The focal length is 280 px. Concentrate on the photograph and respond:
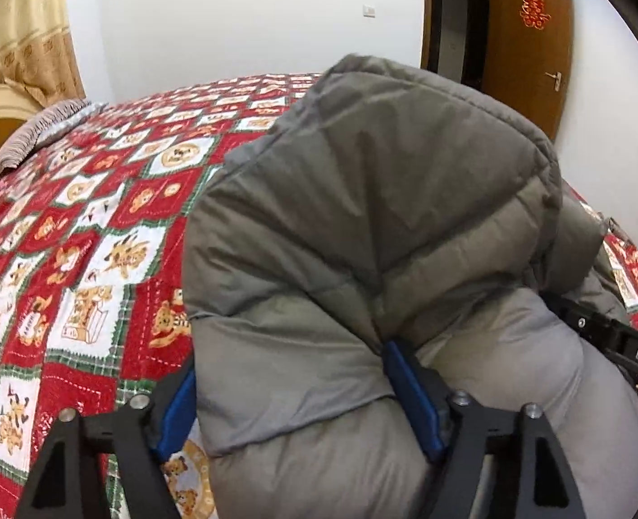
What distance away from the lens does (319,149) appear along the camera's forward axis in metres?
0.092

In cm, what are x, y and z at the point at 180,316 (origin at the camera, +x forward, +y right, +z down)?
(15.1, -8.4, 3.4)

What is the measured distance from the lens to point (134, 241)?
203 millimetres

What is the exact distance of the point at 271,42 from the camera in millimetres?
1486

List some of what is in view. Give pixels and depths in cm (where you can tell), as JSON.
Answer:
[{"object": "puffy grey quilted jacket", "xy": [372, 190], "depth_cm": 9.3}, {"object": "brown door", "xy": [529, 46]}, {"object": "striped grey cloth", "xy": [28, 135]}]

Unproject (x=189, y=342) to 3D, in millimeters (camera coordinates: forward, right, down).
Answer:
(139, -73, 47)

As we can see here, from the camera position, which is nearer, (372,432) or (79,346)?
(372,432)

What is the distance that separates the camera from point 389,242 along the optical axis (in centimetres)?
9.8

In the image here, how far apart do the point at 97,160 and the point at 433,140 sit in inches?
21.47

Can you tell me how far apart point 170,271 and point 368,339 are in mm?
147

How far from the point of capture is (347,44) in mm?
1554

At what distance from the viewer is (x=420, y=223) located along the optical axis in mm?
93

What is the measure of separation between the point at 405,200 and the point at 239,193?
5.9 cm

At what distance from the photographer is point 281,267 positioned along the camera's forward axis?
9.9 centimetres

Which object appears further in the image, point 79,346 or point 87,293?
point 87,293

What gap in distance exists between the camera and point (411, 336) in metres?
0.104

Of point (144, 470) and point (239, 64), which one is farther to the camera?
point (239, 64)

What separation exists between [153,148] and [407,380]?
1.568 feet
